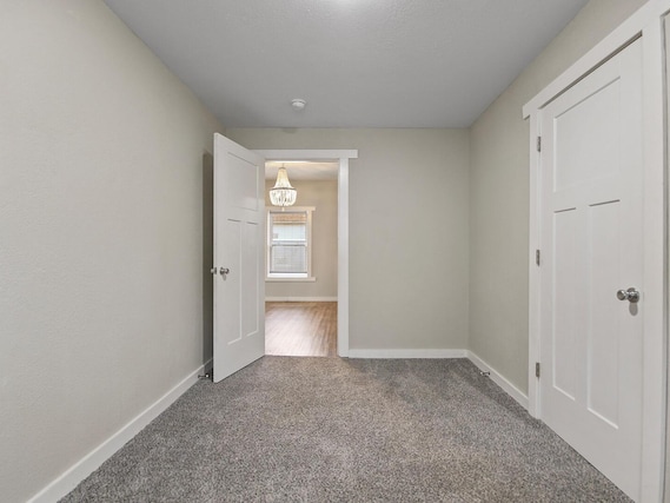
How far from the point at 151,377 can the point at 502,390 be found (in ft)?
7.97

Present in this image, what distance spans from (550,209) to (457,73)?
1108 millimetres

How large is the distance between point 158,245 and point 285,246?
5092 mm

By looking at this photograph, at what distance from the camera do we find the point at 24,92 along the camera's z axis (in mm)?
1347

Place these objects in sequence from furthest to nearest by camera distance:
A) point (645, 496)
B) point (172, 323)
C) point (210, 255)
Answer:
point (210, 255) > point (172, 323) > point (645, 496)

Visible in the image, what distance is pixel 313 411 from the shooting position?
224 cm

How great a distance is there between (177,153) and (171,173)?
186mm

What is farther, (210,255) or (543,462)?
(210,255)

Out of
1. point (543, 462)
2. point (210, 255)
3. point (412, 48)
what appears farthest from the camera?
point (210, 255)

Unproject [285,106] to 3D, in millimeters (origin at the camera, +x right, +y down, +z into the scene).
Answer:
(-409, -1209, 2902)

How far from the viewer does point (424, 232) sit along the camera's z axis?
3392mm

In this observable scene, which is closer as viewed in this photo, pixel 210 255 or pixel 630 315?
pixel 630 315

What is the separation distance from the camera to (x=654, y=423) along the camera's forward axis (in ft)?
4.16

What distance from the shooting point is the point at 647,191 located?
4.27ft

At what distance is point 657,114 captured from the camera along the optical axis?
1254 millimetres

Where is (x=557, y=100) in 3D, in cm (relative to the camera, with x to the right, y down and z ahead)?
(126, -85, 190)

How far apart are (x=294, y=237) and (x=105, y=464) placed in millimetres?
5754

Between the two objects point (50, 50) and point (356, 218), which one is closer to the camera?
point (50, 50)

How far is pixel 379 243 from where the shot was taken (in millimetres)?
3416

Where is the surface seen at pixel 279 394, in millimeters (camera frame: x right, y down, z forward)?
(-398, 1034, 2522)

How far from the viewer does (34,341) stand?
1.40 m

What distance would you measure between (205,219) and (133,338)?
1.22 m

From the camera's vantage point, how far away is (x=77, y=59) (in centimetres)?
160
